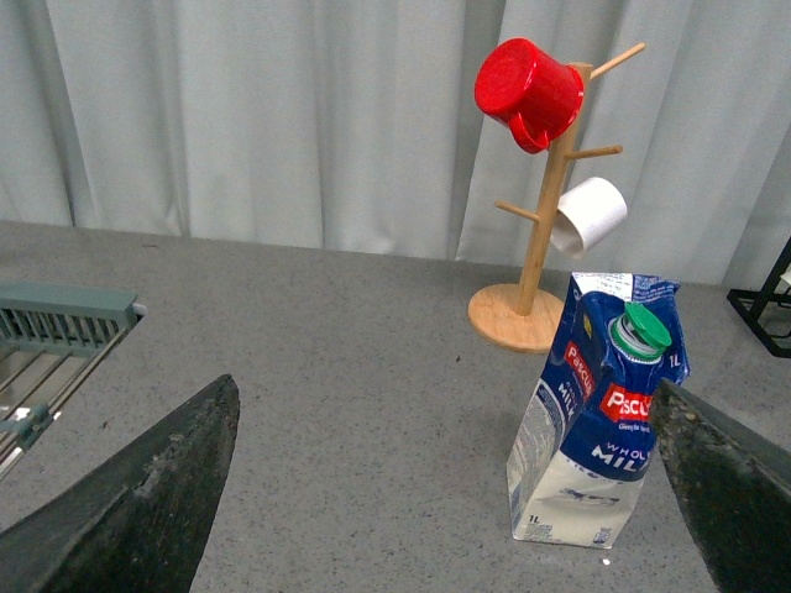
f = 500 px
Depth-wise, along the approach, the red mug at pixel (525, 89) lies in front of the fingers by 0.356 m.
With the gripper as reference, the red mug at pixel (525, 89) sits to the right.
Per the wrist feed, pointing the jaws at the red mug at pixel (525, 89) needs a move up.
